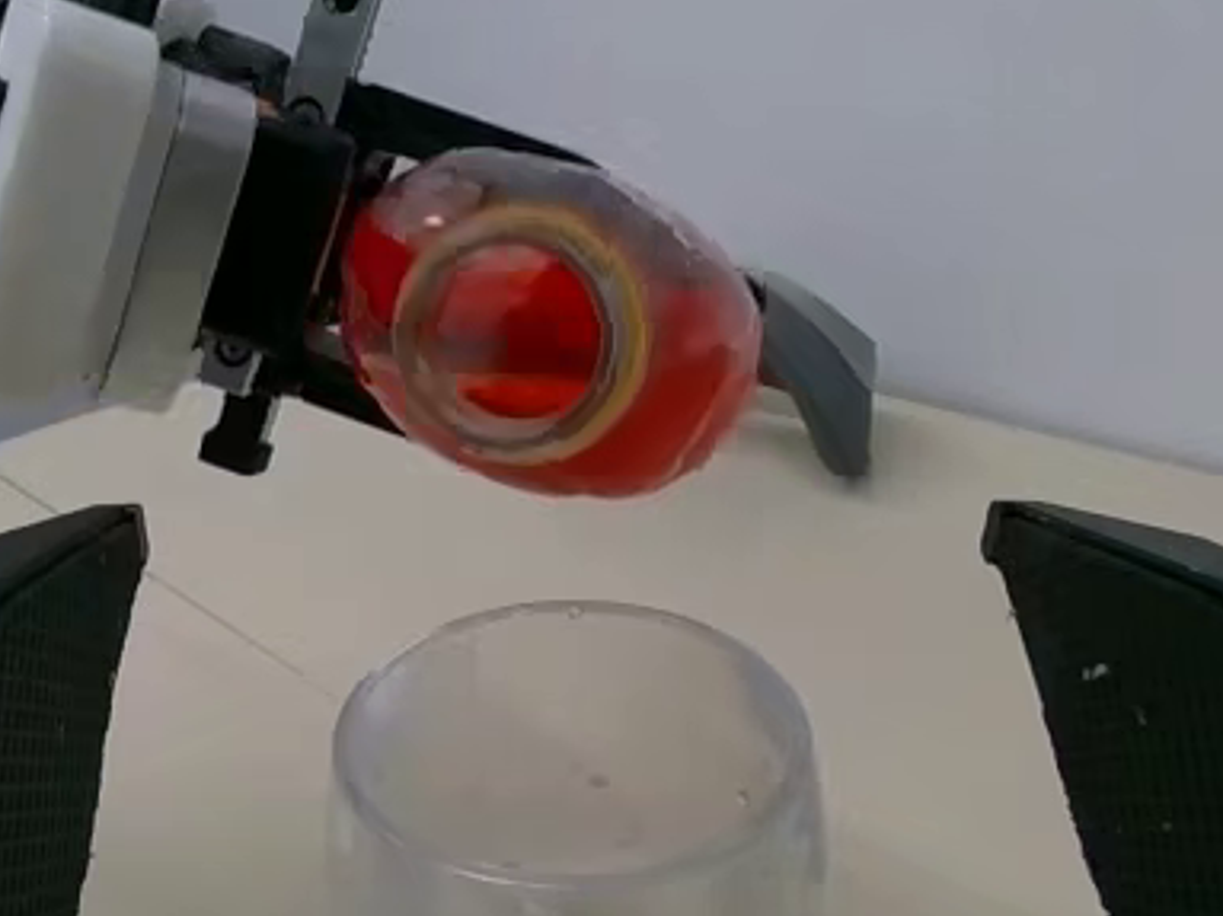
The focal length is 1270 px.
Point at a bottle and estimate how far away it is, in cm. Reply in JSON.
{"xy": [624, 352], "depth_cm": 16.1}
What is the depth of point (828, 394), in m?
0.638
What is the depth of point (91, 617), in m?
0.089
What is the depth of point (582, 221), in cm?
16.3
